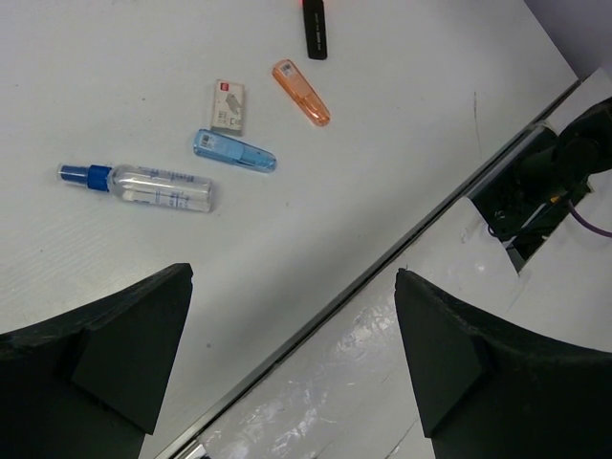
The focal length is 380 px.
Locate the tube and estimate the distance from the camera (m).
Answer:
(143, 185), 0.334 m

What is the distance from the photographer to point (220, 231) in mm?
371

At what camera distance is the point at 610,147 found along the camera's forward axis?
1.248 ft

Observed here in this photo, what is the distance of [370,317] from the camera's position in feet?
1.31

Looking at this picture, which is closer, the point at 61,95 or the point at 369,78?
the point at 61,95

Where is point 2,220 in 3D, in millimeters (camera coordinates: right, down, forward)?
(-256, -11, 313)

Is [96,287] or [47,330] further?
[96,287]

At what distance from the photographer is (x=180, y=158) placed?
1.220 ft

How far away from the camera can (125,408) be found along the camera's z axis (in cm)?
9.8

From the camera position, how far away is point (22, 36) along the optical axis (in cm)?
34.6

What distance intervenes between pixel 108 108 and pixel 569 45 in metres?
0.71

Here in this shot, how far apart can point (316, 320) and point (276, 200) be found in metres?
0.13

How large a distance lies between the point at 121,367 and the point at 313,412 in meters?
0.30

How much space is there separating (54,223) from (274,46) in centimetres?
29.7

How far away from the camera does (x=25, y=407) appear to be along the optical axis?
64 millimetres

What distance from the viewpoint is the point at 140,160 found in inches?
14.13

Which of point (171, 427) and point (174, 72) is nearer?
point (171, 427)

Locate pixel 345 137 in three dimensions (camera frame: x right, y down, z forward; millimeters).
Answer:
(46, -112, 439)
